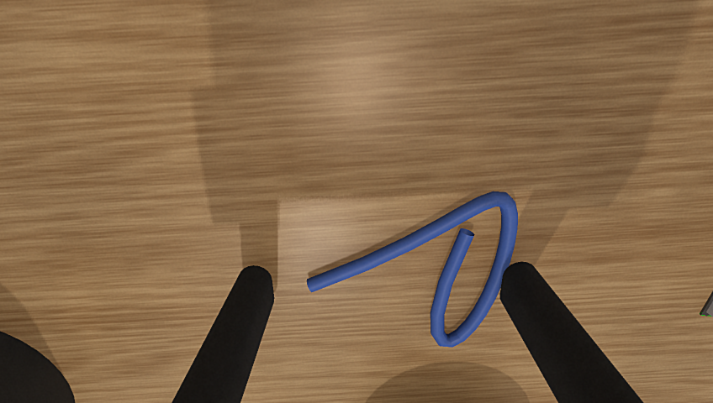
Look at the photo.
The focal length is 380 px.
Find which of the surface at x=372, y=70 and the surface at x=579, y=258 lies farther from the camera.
surface at x=579, y=258

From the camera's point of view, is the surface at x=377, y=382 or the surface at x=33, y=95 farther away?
surface at x=377, y=382

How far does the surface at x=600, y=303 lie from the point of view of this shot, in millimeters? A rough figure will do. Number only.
167

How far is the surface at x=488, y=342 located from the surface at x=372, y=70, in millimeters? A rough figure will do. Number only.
132

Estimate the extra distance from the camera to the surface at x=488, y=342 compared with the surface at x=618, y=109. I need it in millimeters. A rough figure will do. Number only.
40

